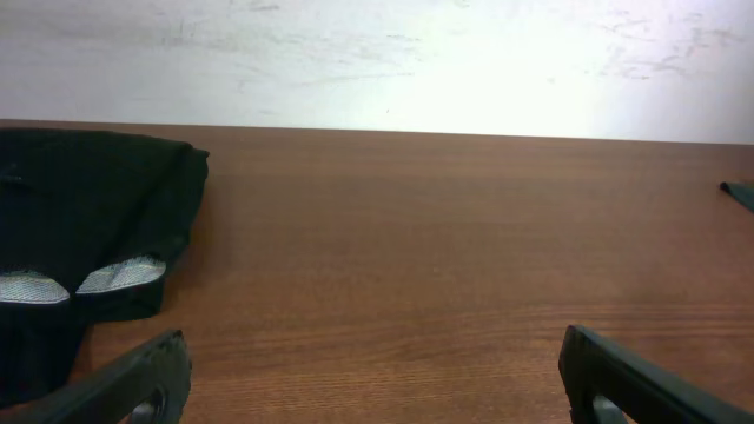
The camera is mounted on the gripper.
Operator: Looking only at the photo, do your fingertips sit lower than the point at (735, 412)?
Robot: Nope.
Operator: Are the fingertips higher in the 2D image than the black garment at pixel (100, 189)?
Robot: Nope.
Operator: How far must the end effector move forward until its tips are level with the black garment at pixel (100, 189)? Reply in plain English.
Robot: About 0.222 m along the axis.
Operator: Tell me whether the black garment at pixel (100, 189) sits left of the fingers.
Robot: yep
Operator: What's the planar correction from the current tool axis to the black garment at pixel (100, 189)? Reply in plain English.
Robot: Move 0.232 m to the left and 0.050 m down.
